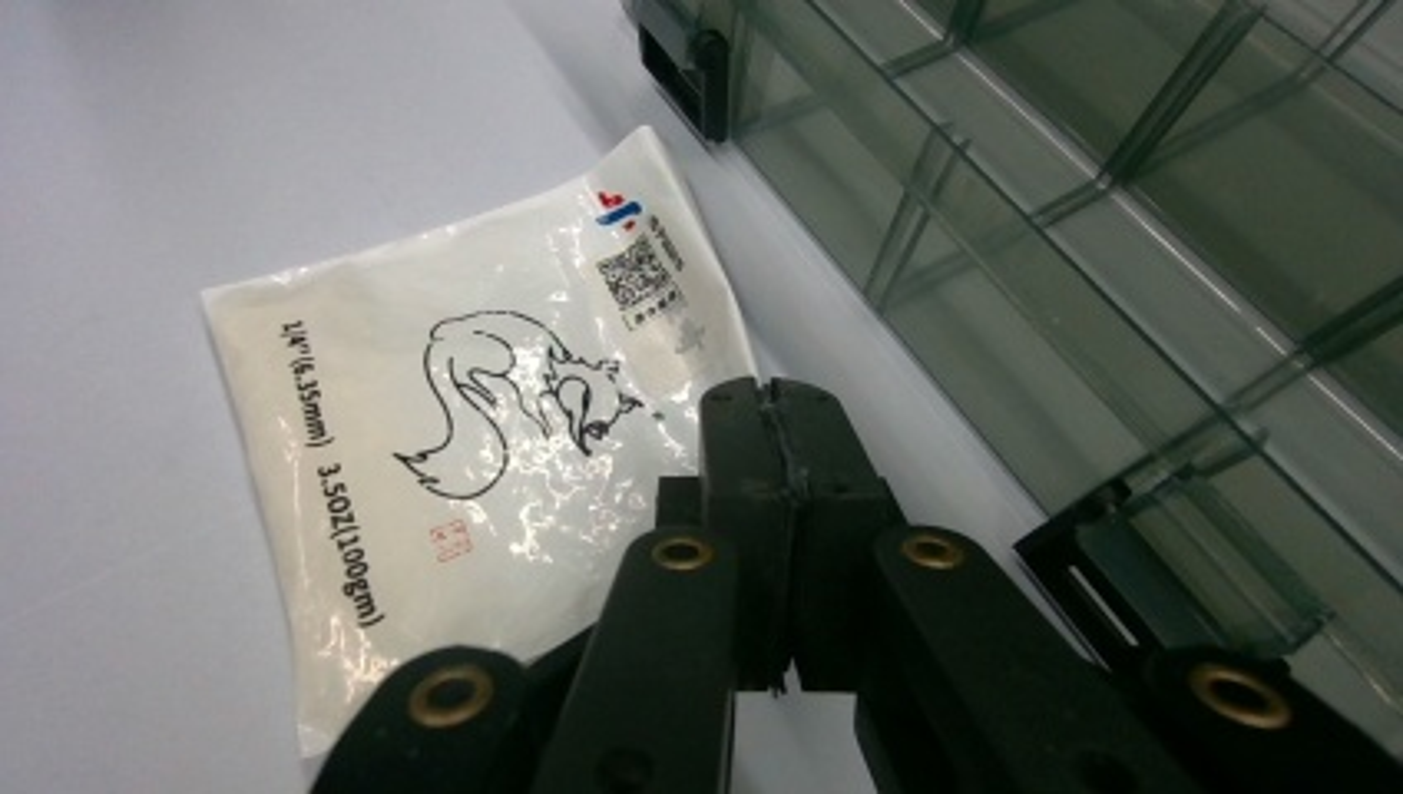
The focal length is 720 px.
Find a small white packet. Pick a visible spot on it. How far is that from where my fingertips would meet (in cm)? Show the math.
Where the fingertips would meet: pixel (757, 437), depth: about 11.2 cm
Small white packet: pixel (471, 368), depth: about 12.1 cm
Ahead = object depth - fingertip depth = 12.1 - 11.2 = 0.9 cm
Right of the fingertips: about -4.7 cm
Down from the fingertips: about -1.1 cm
Distance = sqrt(ahead^2 + right^2 + down^2) = sqrt(0.9^2 + (-4.7)^2 + (-1.1)^2) = 4.9 cm
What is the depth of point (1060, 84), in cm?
14.7
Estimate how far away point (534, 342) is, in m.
0.12
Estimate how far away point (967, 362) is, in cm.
11.1
